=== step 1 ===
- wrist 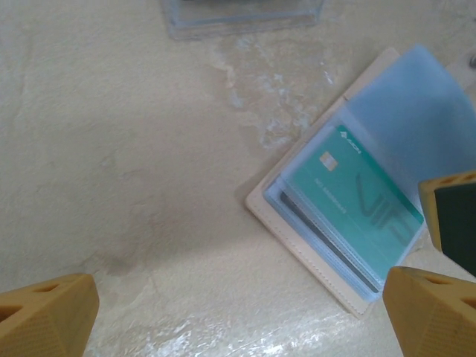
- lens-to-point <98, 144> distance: 16.0 cm
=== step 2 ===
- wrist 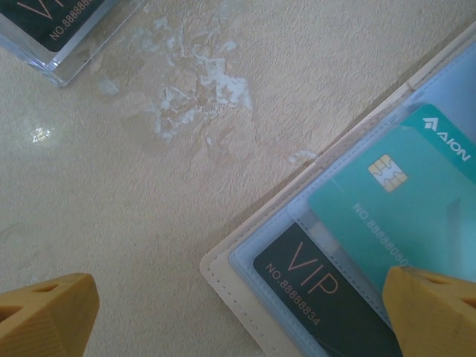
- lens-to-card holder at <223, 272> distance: 11.2 cm
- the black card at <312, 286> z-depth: 10.4 cm
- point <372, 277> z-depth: 9.9 cm
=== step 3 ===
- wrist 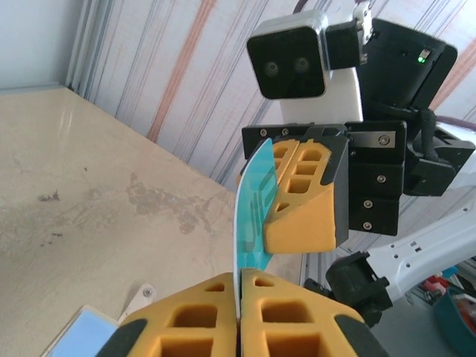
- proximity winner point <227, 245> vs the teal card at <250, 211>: the teal card at <250, 211>
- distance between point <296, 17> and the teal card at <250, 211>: 11.6 cm
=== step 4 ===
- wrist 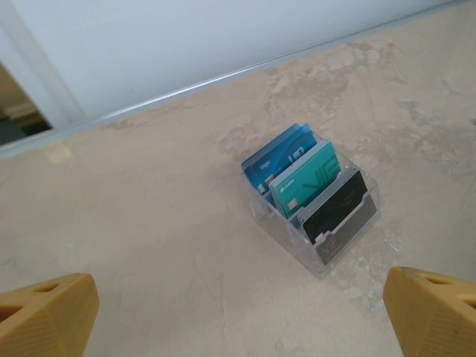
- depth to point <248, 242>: 32.1 cm
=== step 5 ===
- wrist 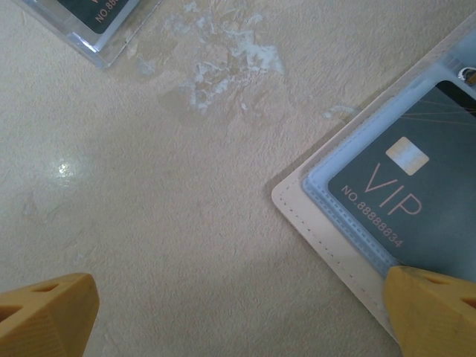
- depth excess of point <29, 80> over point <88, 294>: 5.4 cm
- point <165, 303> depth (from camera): 11.4 cm
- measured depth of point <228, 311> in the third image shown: 6.7 cm
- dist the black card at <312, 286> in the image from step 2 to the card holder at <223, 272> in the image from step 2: 3.4 cm
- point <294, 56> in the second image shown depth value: 11.5 cm
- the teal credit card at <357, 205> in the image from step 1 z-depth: 18.0 cm
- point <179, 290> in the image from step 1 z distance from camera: 16.0 cm
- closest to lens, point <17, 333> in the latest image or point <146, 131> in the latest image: point <17, 333> in the latest image
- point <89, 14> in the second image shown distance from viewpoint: 11.7 cm
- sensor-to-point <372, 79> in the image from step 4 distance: 47.0 cm
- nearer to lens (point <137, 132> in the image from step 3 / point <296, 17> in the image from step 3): point <296, 17> in the image from step 3
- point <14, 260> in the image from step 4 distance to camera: 33.9 cm
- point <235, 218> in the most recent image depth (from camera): 11.4 cm
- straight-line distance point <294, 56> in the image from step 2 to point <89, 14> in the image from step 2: 8.5 cm
